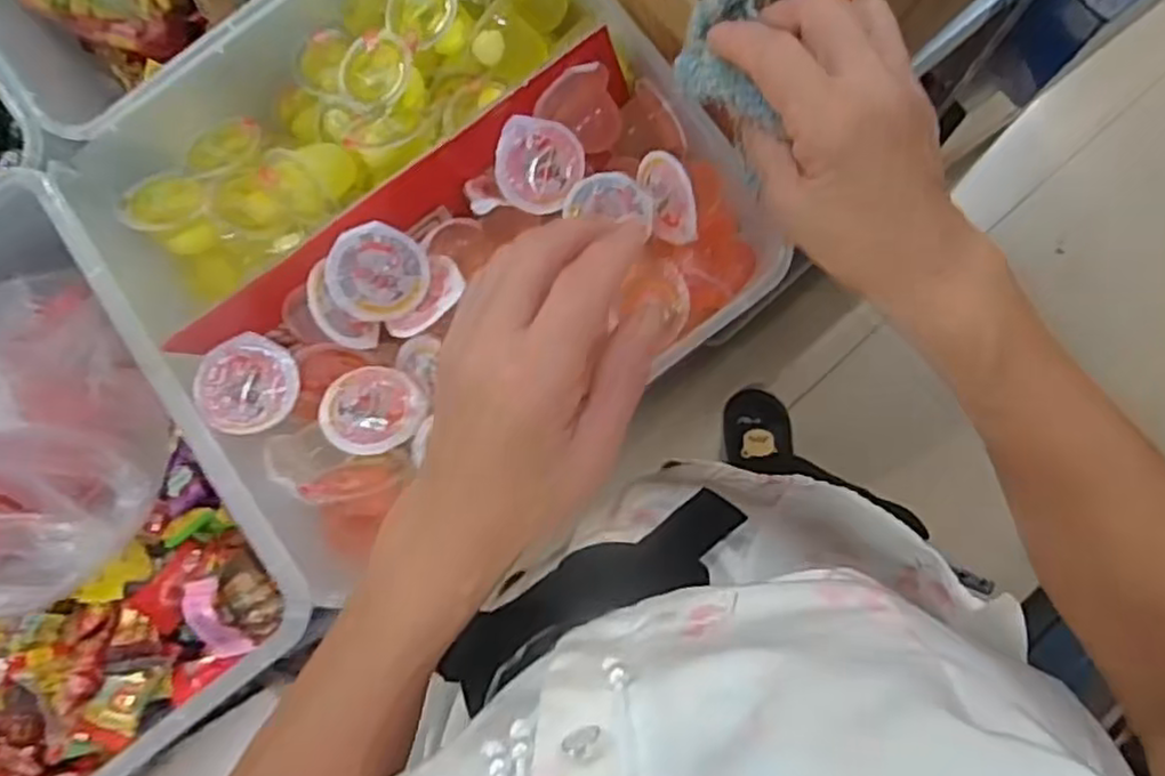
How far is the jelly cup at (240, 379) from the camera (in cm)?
41.0
